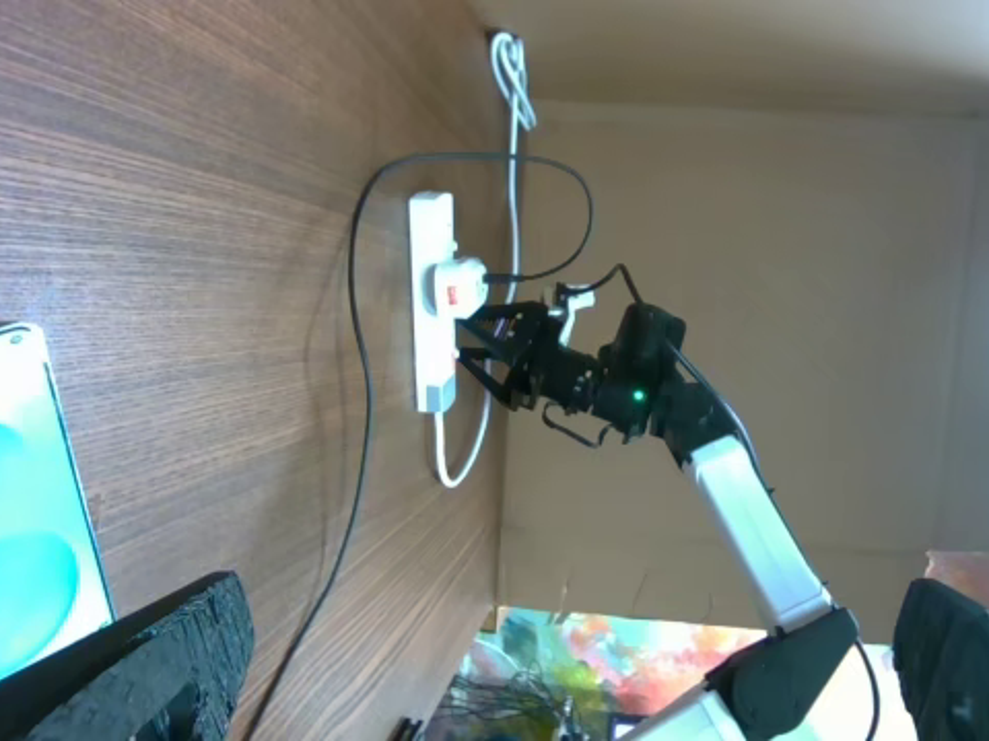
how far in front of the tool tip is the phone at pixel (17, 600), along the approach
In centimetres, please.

10.1cm.

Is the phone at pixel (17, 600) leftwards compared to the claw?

Yes.

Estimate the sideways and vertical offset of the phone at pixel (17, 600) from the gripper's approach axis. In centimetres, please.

19.8cm to the left, 10.1cm down.

